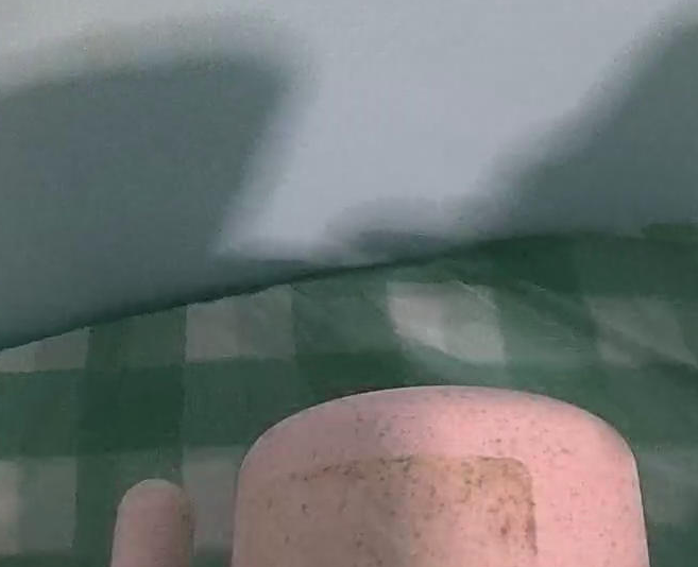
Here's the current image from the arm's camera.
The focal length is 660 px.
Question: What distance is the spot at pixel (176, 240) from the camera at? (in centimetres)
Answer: 19.9

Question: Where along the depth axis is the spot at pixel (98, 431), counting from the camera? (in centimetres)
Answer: 18.9

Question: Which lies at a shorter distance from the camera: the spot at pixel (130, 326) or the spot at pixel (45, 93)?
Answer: spot at pixel (45, 93)

